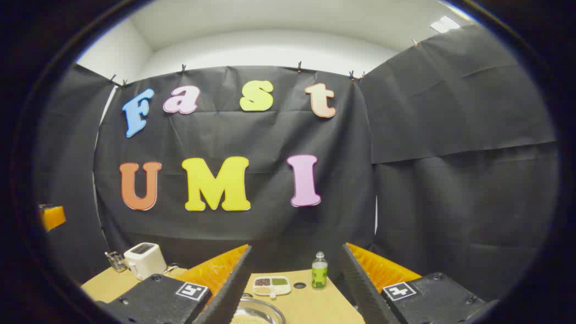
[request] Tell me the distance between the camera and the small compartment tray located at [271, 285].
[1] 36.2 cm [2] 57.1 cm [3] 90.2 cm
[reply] [2]
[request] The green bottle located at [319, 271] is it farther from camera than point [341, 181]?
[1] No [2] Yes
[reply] [1]
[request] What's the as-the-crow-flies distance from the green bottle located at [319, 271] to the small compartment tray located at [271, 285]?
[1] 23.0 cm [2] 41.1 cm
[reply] [1]
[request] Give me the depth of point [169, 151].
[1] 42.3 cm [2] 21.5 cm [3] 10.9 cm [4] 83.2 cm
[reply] [4]
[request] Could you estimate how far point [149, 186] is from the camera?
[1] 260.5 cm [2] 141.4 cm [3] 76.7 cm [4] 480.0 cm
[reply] [3]
